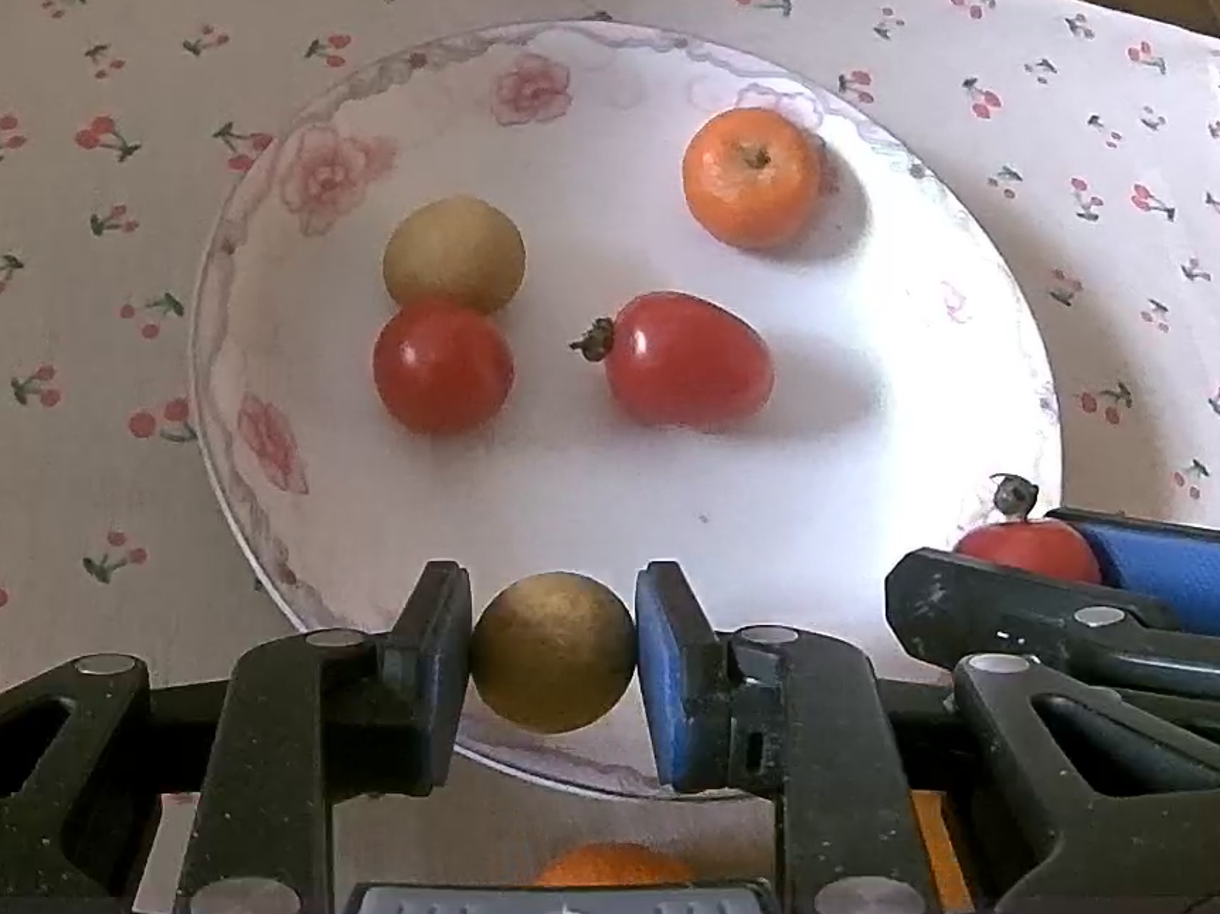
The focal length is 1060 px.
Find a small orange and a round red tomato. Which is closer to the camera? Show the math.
Small orange: at (751, 166), depth: about 24.6 cm
Round red tomato: at (437, 364), depth: about 20.7 cm
Depths: 20.7 < 24.6
Answer: round red tomato
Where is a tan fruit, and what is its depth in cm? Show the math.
Position in the image: (554, 639)
Edge pixels: (553, 573), (553, 731)
Span in the image = 731 - 573 = 158 px
Real span: about 2.2 cm
Distance from the camera = focal length * real span / span in the image = 1060 * 2.2 / 158 = 14.8 cm
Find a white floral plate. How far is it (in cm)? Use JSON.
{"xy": [901, 332], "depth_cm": 25.2}
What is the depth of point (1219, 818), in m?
0.061
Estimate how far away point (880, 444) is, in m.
0.240
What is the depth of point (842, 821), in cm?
7.0
